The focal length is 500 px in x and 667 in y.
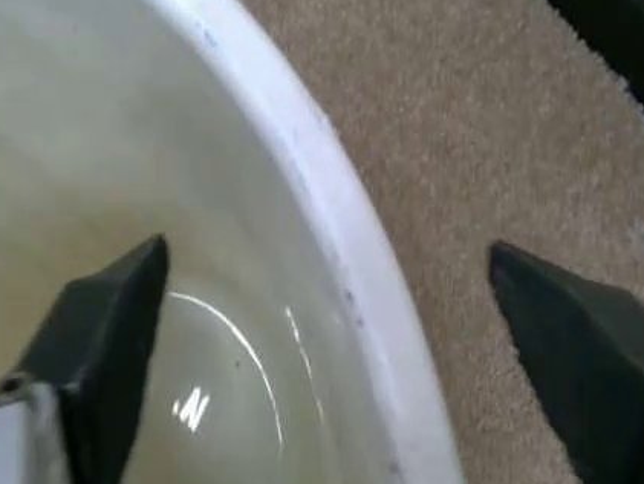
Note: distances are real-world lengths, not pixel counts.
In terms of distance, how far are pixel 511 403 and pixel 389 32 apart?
22.2 cm

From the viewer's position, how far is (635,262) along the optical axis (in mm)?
374

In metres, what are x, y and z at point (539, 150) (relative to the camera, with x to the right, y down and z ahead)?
(0.157, -0.050, 0.383)

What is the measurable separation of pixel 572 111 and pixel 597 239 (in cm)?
7.3

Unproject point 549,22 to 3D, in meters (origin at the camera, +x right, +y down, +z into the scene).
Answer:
(0.170, -0.124, 0.398)

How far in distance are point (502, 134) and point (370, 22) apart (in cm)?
11.7

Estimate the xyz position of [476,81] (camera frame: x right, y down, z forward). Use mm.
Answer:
(114, -90, 389)

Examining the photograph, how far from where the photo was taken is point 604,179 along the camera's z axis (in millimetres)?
382

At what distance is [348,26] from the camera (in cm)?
39.1

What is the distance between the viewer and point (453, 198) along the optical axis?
14.76 inches

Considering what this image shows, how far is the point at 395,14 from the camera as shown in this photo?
1.294ft

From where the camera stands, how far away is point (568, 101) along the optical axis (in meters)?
0.390

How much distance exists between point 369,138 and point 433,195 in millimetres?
56

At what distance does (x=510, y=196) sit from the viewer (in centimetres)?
37.7

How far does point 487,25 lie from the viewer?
39.6cm

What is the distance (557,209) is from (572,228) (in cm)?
1.5

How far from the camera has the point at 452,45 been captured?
39.3 centimetres

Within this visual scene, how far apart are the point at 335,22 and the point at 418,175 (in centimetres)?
11.0
